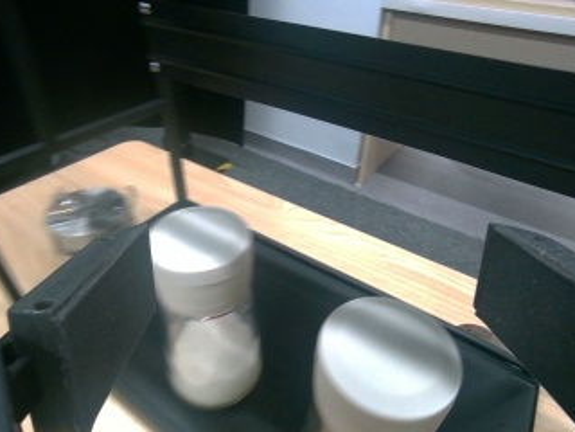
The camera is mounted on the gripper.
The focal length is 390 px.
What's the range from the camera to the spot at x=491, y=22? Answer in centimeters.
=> 121.9 centimeters.
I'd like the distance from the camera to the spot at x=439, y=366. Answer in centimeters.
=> Approximately 15.5 centimeters.
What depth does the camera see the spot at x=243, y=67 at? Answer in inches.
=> 11.6 inches.
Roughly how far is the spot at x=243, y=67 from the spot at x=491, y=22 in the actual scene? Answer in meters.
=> Roughly 1.241 meters in a straight line.
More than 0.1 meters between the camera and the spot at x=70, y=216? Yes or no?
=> Yes.
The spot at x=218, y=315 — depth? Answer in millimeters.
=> About 211 millimeters from the camera.
